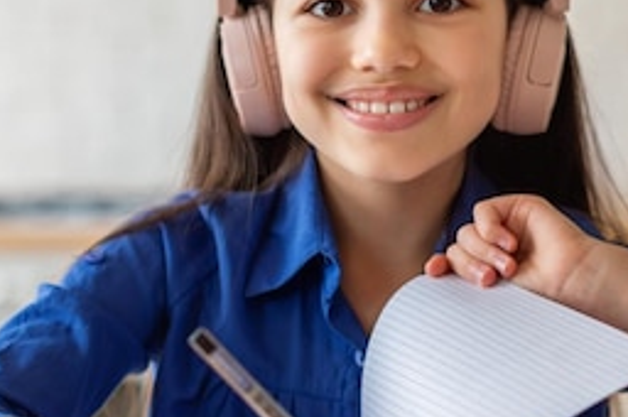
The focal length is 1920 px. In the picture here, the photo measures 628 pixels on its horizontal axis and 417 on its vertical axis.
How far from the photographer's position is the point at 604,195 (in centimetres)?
186

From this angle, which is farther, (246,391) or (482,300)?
(482,300)

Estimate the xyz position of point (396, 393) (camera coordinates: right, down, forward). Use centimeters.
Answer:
(5, 12, 126)

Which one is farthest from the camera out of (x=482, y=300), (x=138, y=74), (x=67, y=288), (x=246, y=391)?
(x=138, y=74)

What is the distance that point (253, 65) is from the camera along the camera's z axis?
157cm

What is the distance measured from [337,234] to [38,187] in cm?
241

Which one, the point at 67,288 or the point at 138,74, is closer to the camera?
the point at 67,288

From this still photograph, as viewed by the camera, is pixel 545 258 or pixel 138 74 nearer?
pixel 545 258

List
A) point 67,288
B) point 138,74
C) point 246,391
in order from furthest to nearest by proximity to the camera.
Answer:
point 138,74, point 67,288, point 246,391

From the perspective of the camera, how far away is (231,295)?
5.10 feet

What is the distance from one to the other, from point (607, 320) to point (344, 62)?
1.01 ft

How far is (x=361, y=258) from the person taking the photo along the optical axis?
63.0 inches

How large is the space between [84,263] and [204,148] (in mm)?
225

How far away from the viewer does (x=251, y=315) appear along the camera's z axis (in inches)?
61.7

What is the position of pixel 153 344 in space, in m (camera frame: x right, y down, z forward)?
(-0.13, 0.11, 1.57)

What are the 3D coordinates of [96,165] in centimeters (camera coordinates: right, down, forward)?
(-44, -9, 393)

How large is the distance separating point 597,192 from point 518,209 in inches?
14.7

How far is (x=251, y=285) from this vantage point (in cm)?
156

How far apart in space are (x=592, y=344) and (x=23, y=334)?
0.49 metres

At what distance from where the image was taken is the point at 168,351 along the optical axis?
1568 mm

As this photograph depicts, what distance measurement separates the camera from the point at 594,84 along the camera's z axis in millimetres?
3806

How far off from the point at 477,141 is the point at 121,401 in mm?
387

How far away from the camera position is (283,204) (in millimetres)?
1607
